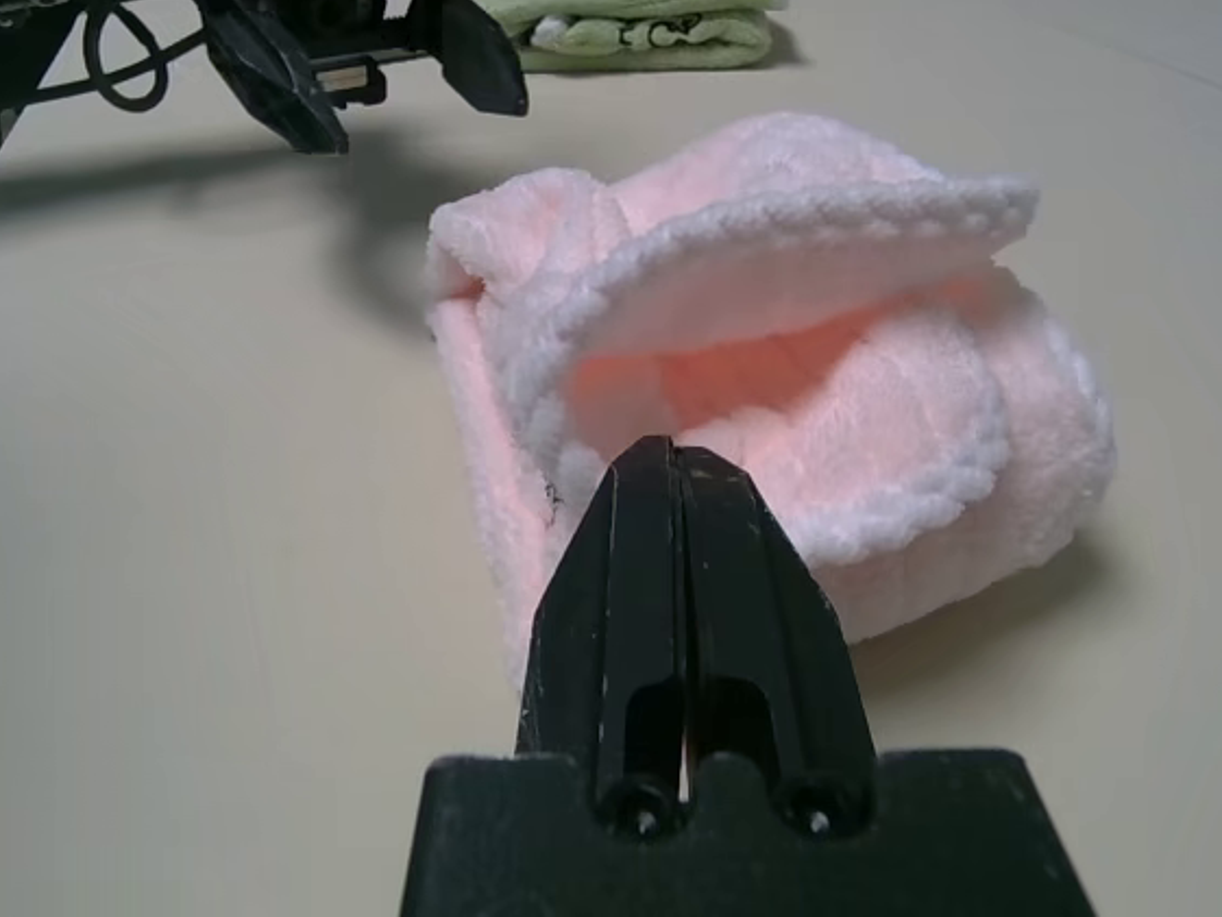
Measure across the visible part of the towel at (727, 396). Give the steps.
Actual size: about 13.9 cm
Edge pixels: (466, 456), (1054, 322)
Size in the image = sqrt((1054 - 466)^2 + (456 - 322)^2) = 603 px
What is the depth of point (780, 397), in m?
0.156
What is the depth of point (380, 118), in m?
0.421
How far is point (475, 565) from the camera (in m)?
0.204
